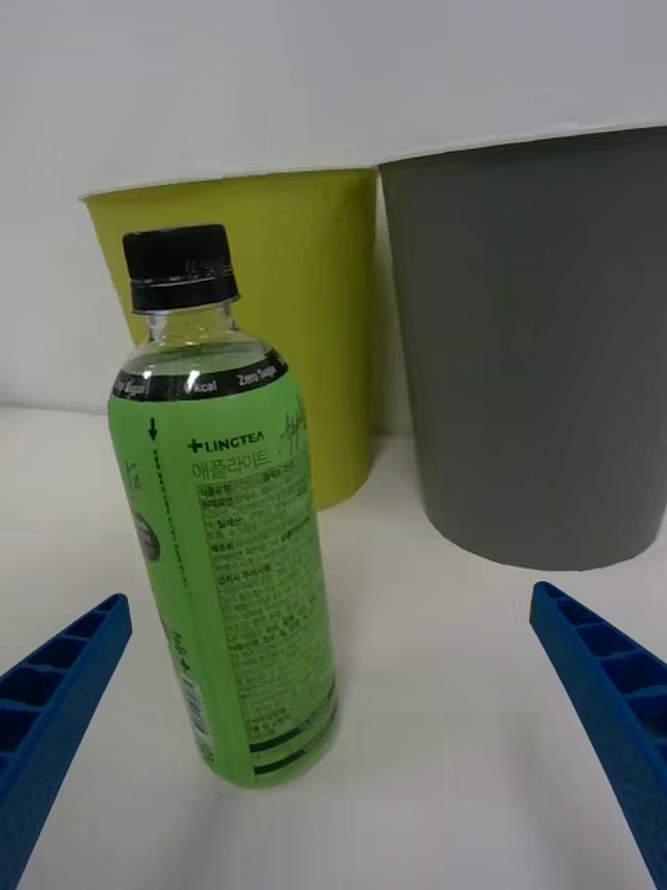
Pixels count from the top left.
**Question:** Give me the width of the bottle at pixel (x=224, y=513), please. Use inches. Digits only.
**Answer:** 2.3

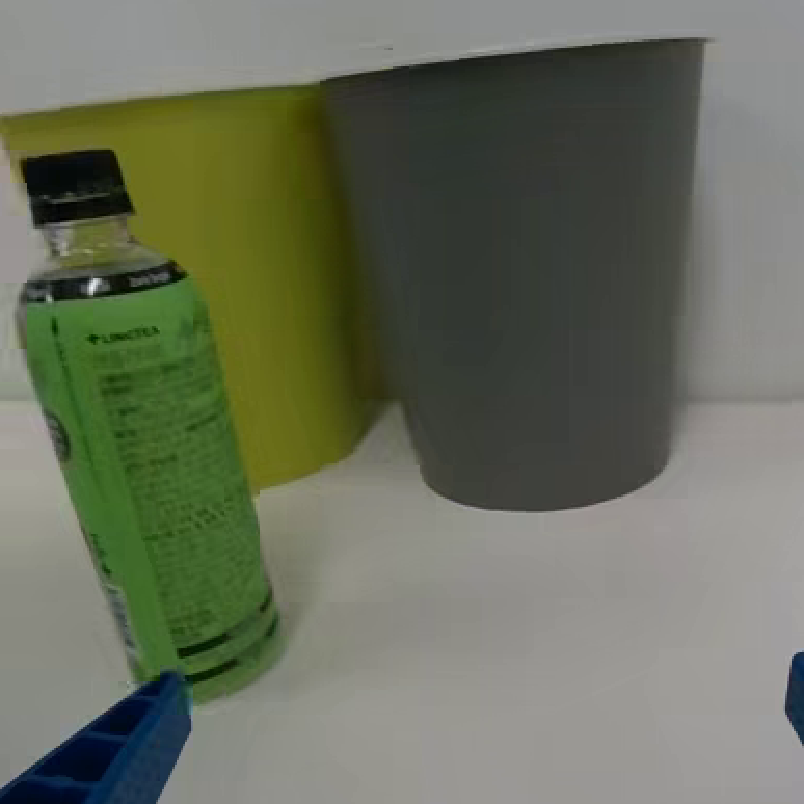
**Question:** Give me the width of the PET bottle at pixel (x=148, y=460), please. Use inches. Digits only.
**Answer:** 2.4

